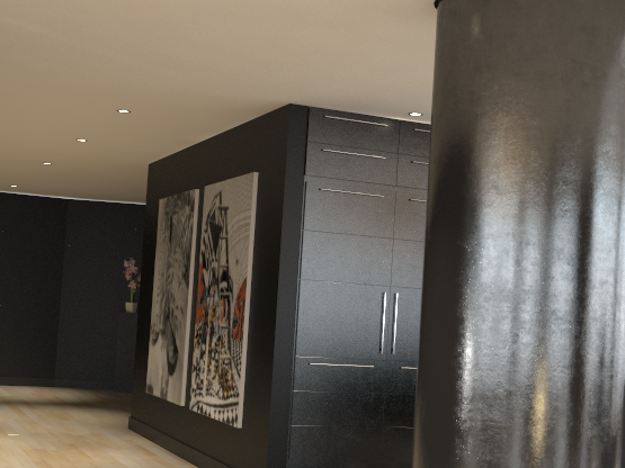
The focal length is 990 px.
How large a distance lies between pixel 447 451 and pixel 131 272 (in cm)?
1058

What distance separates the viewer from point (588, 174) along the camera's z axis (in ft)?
13.3

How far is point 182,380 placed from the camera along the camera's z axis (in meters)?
8.44

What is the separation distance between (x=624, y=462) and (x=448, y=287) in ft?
3.30

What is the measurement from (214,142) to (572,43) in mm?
4609

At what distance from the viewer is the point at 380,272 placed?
7.08 metres

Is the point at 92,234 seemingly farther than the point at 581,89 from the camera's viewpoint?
Yes

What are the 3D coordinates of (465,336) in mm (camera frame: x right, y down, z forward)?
(633, 428, 4141)

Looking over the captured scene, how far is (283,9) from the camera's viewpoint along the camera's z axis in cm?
477

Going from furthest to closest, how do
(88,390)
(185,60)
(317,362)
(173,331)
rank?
1. (88,390)
2. (173,331)
3. (317,362)
4. (185,60)

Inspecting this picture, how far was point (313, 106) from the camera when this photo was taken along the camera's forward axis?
694 centimetres

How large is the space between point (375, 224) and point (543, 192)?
3053 millimetres

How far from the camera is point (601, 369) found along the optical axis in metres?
4.02

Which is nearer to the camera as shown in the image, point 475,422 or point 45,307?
point 475,422

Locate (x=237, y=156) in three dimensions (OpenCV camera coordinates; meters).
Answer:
(-0.59, -0.60, 7.77)

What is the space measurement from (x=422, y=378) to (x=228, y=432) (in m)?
3.41

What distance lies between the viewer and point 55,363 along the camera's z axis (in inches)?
557

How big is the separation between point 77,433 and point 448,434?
6081mm

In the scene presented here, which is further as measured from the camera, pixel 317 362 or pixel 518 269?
pixel 317 362

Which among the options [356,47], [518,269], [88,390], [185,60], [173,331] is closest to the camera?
[518,269]

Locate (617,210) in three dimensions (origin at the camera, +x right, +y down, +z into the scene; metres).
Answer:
(1.23, -0.09, 4.09)

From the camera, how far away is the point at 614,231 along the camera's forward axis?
408cm

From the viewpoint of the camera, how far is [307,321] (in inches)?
269
